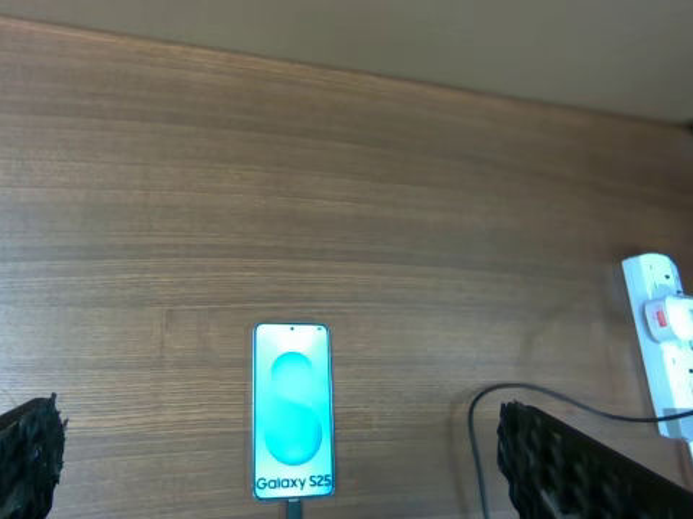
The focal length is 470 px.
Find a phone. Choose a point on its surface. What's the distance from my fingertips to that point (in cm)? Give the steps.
Where the fingertips would meet: pixel (284, 426), depth ~ 9.5 cm
Phone: pixel (293, 382), depth ~ 41.3 cm
Forward = object depth - fingertip depth = 41.3 - 9.5 = 31.8 cm
Right of the fingertips ~ 0.5 cm
Down from the fingertips ~ 7.4 cm
Distance = sqrt(forward**2 + right**2 + down**2) = sqrt(31.8**2 + 0.5**2 + 7.4**2) = 32.7 cm
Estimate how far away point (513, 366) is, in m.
0.48
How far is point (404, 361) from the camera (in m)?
0.46
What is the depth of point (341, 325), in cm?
44.9
